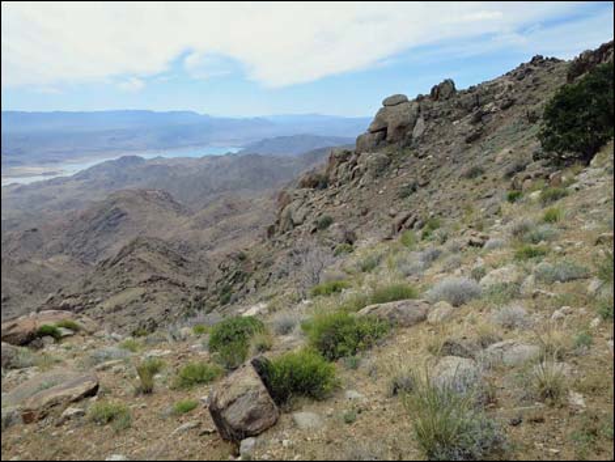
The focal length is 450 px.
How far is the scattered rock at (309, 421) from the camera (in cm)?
448.8
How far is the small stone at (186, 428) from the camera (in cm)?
461.3
